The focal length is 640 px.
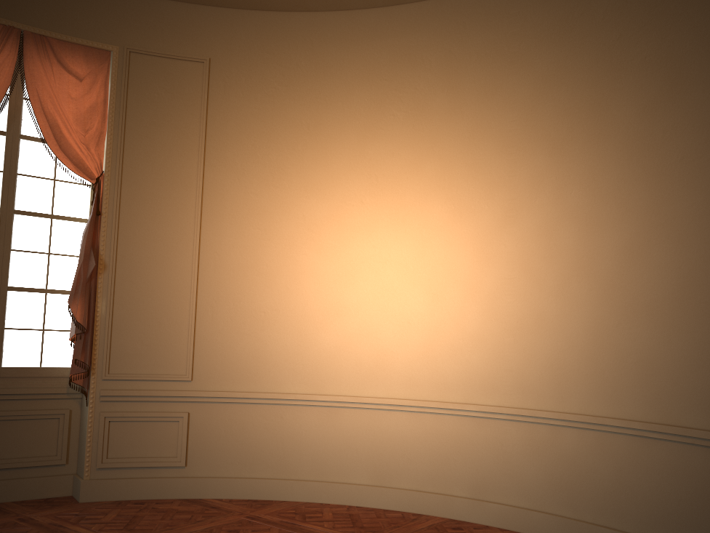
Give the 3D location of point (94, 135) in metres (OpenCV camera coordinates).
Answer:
(-2.17, -1.08, 5.54)

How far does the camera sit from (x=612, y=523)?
160 inches

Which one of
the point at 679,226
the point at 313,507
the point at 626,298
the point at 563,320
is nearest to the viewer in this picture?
the point at 679,226

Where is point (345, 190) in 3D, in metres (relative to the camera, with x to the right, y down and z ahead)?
(-0.08, -0.66, 5.61)

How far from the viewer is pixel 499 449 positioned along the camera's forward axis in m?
4.75

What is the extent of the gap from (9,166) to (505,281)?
13.3 ft

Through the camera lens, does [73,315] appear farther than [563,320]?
Yes

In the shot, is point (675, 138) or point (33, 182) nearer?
point (675, 138)

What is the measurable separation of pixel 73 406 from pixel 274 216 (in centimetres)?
231

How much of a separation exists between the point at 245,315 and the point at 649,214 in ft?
10.8

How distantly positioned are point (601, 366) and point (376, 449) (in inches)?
77.4

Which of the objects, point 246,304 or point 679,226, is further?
point 246,304

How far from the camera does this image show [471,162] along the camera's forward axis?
5.19m

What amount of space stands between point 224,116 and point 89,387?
2.56 metres

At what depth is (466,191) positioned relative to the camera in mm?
5178

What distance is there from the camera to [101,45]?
5602mm

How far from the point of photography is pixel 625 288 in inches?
165

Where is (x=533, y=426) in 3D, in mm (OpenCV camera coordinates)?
(1299, 1166, 4598)

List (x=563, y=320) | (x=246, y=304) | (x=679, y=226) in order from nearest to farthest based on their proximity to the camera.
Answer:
(x=679, y=226)
(x=563, y=320)
(x=246, y=304)

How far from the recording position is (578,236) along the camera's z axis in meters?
4.52

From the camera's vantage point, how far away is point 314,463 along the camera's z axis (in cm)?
537

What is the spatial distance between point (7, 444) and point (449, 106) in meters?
4.46

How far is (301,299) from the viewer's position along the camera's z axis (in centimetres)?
556
